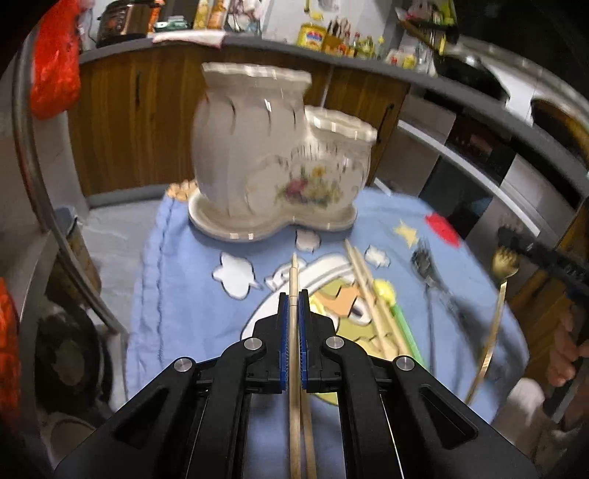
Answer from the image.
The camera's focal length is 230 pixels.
Depth reading at the point at (470, 187)? Round it.
43 centimetres
Is the point at (282, 419) less than 6 centimetres from the camera?
nope
Checking: how far is the point at (102, 282) from the point at (366, 360)? Round it.
93 centimetres
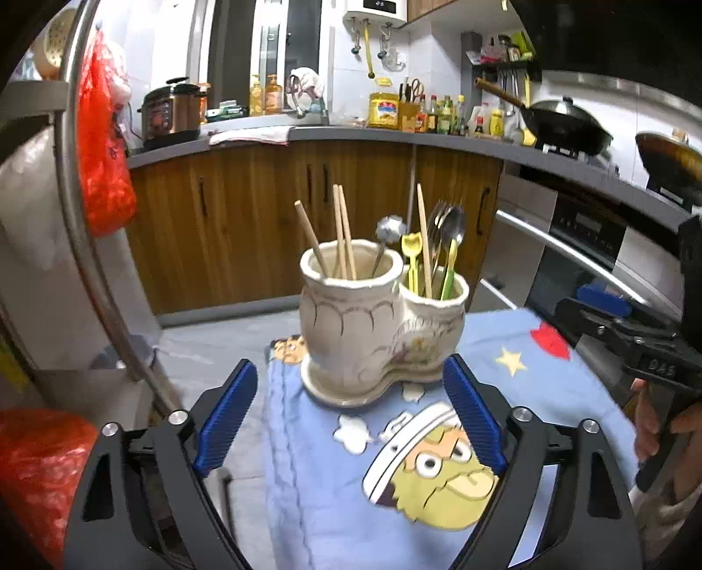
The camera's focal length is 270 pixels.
Depth reading at the point at (148, 435)? Round it.
6 centimetres
Is the point at (202, 343) less than 42 centimetres from the camera?
nope
Checking: how far is the point at (202, 343) from the point at (148, 435)? Round it.
114 centimetres
